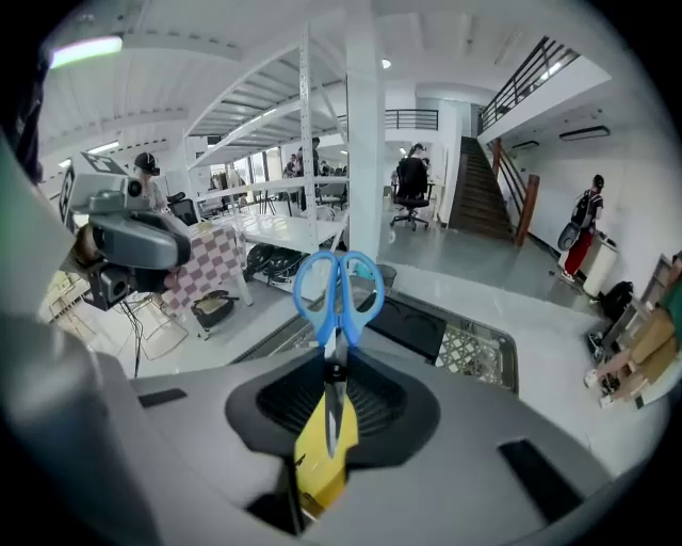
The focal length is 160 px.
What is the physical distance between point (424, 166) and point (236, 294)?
10.532 ft

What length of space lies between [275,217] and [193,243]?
109.3 cm

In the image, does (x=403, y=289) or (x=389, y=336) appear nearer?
(x=389, y=336)

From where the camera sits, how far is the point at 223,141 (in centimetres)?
91.9

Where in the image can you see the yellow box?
[317,462]

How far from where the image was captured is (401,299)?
515mm

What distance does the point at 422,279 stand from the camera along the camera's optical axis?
1.356 metres

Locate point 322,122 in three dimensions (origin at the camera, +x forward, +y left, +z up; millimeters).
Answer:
(900, 128, 1046)

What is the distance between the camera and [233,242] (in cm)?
110.3

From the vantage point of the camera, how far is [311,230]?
97.4 cm

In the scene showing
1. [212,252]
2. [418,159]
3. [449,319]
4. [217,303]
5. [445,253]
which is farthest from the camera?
[418,159]

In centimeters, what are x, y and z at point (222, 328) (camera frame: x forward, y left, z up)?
(115.7, 102.1, -51.7)

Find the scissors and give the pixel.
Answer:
[338,293]

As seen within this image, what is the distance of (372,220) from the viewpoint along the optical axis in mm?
1255

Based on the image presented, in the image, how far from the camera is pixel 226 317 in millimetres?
1267

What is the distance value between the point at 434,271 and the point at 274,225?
5.237ft

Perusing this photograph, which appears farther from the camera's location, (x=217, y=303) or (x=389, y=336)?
(x=217, y=303)

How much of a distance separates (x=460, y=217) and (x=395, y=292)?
10.102ft

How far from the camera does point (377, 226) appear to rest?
4.493ft
